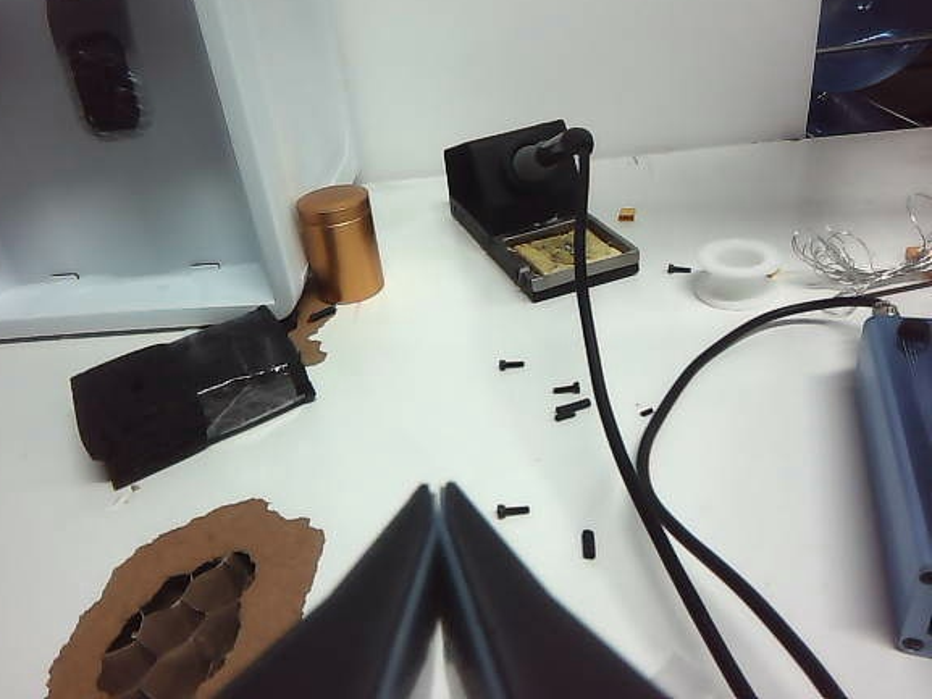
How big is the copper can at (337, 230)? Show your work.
Actual size: about 7.4 cm
Endpoints: (329, 186), (350, 300)
Size in the image = sqrt((350 - 329)^2 + (300 - 186)^2) = 116 px
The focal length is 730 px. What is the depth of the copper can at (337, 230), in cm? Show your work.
Distance = focal length * actual size / size in the image = 730 * 7.4 / 116 = 46.6 cm
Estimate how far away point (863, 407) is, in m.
0.320
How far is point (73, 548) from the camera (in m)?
0.323
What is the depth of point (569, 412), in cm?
35.2
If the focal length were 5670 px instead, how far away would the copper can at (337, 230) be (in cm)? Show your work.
Distance = focal length * actual size / size in the image = 5670 * 7.4 / 116 = 361.7 cm
